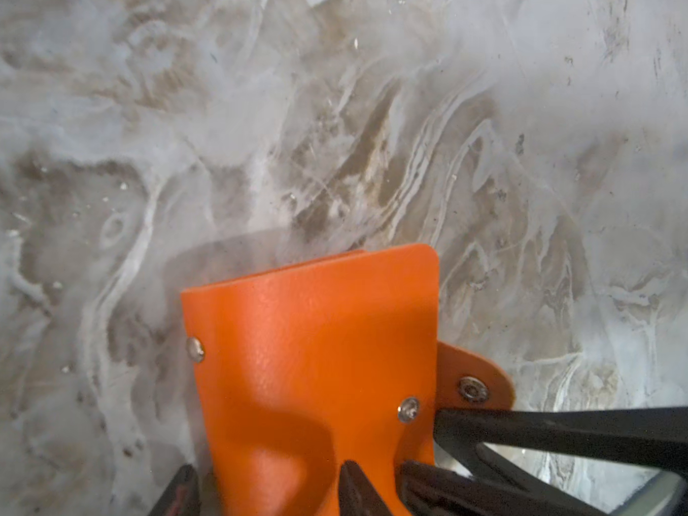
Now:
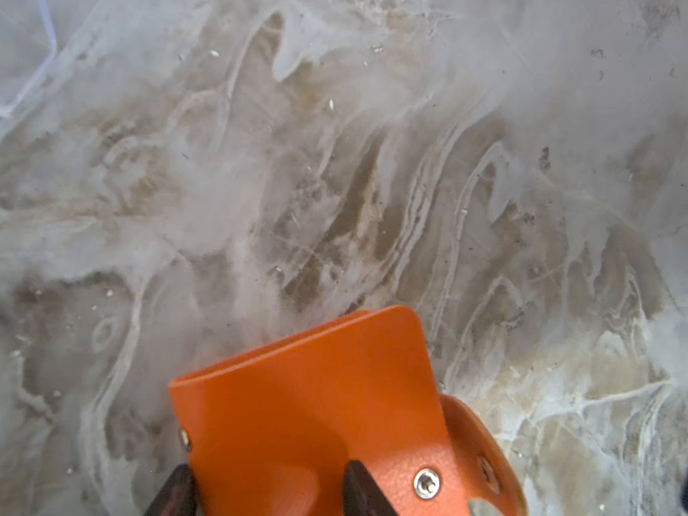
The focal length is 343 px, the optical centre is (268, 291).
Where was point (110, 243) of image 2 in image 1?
[128, 133]
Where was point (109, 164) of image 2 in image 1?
[134, 45]
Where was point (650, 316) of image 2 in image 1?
[576, 297]
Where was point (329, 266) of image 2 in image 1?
[338, 202]
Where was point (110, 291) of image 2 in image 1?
[124, 185]
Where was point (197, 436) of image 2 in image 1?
[208, 347]
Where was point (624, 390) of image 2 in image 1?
[551, 356]
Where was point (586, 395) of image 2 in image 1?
[524, 356]
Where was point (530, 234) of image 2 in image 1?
[501, 209]
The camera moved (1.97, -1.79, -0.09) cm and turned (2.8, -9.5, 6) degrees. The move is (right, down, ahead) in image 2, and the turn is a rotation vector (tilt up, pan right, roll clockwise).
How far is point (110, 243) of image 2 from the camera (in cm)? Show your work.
Same point in image 1: (128, 133)
Lens distortion: small, but non-square pixels can throw off triangulation
Depth: about 9.6 cm
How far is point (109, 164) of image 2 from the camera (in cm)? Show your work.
Same point in image 1: (134, 45)
Lens distortion: small, but non-square pixels can throw off triangulation
Depth: about 9.7 cm
